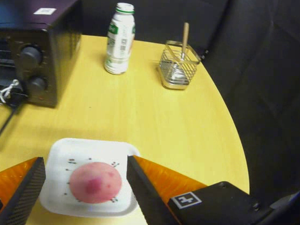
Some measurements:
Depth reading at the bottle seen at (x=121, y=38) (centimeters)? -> Around 37 cm.
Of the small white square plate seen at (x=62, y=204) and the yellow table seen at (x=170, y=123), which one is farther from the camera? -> the yellow table
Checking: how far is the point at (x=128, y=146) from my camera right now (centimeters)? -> It's 31 cm away.
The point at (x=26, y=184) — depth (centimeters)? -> It's about 8 cm away.
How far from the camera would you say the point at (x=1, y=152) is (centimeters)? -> I'd say 22 cm.
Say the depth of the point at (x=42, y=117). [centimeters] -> Depth: 30 cm.
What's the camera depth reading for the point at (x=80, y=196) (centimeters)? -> It's about 23 cm away.
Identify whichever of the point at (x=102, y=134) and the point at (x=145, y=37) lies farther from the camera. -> Probably the point at (x=145, y=37).
